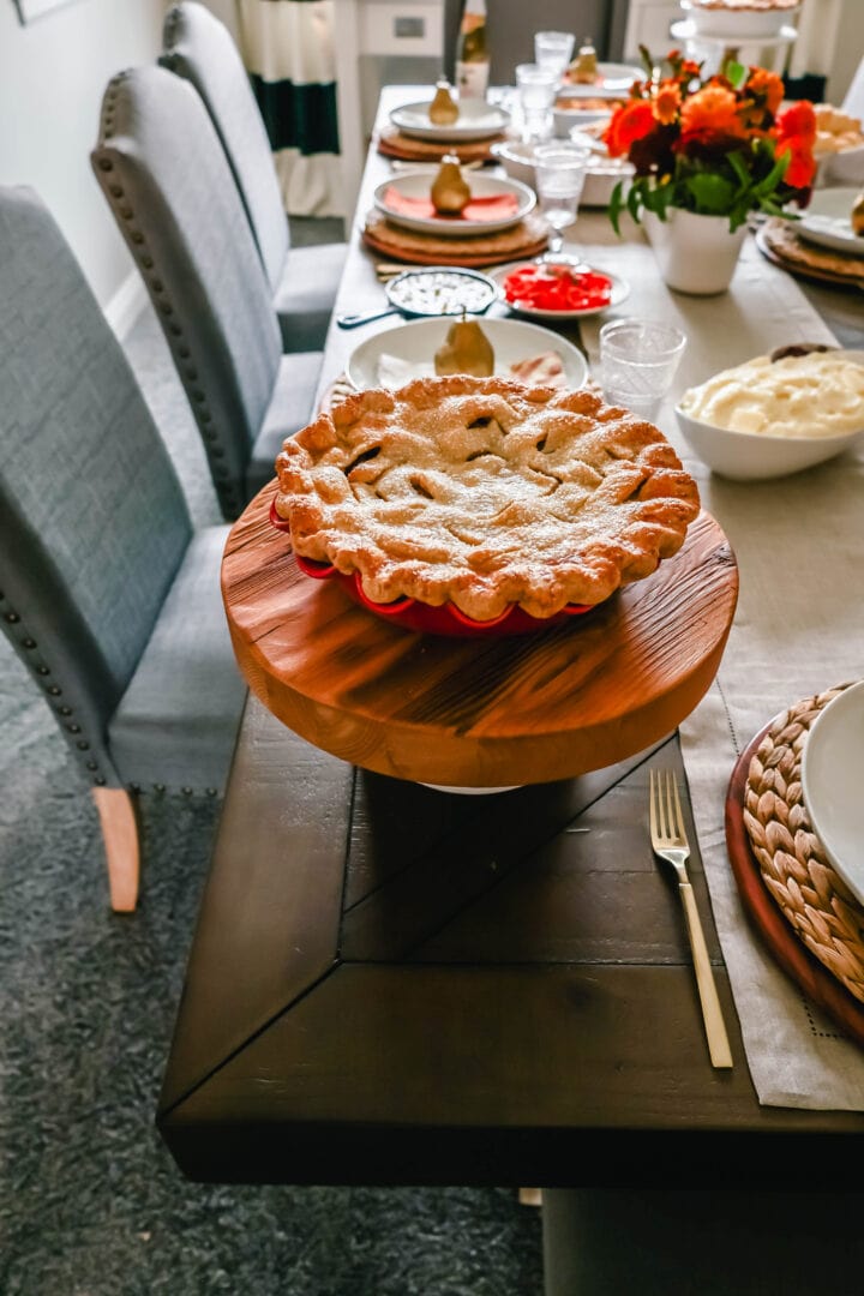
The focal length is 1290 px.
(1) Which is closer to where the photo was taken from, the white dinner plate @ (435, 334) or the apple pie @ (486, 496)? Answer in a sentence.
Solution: The apple pie is closer.
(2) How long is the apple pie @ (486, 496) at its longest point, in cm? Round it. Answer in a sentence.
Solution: I make the apple pie @ (486, 496) about 28 centimetres.
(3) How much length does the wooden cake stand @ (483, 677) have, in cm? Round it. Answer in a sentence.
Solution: I make the wooden cake stand @ (483, 677) about 29 centimetres.
